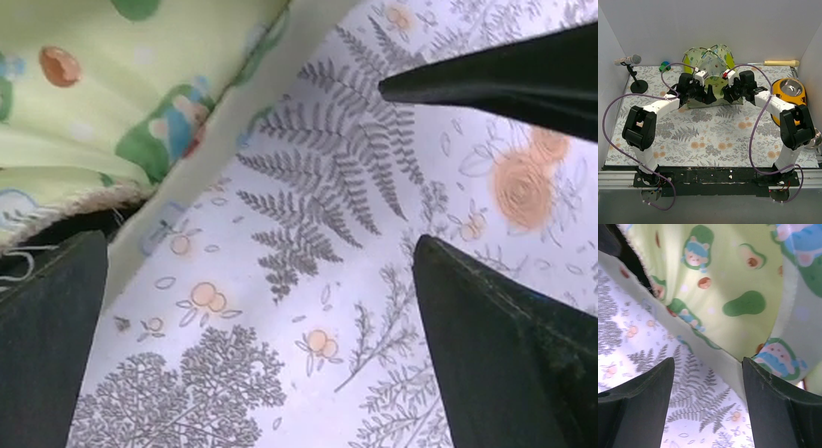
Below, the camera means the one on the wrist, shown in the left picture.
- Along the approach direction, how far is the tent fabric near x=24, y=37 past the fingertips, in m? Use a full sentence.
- Along where the gripper points, the separation between its tips and the tent fabric near x=24, y=37 is 0.109 meters.
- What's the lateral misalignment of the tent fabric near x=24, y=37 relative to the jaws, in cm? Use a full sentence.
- I need to move sideways to line up with the tent fabric near x=24, y=37, and the move is 9.6 centimeters to the left.
